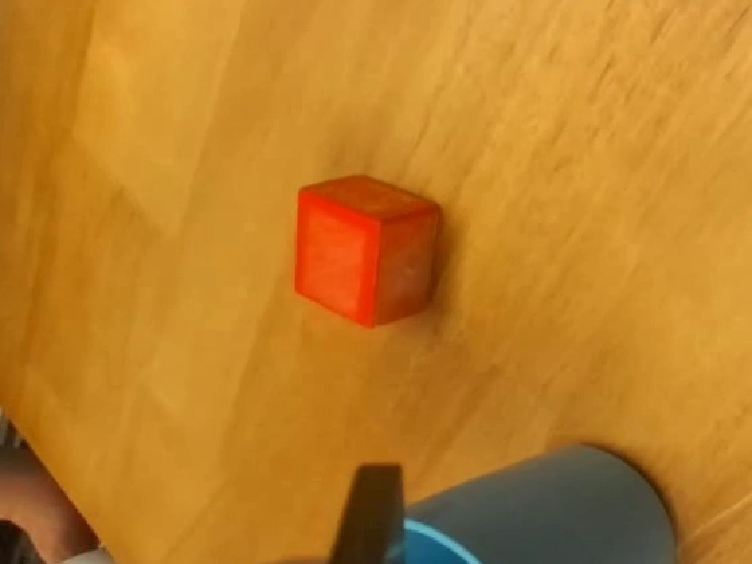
Q: To stop the blue cup from being pushed sideways into the red block at (367, 253), which side of the blue cup should a stopper go on, right or left, as the camera sees it?
A: left
Q: Which way should the blue cup slide to get closer to the centre of the photo, right or left?
A: left
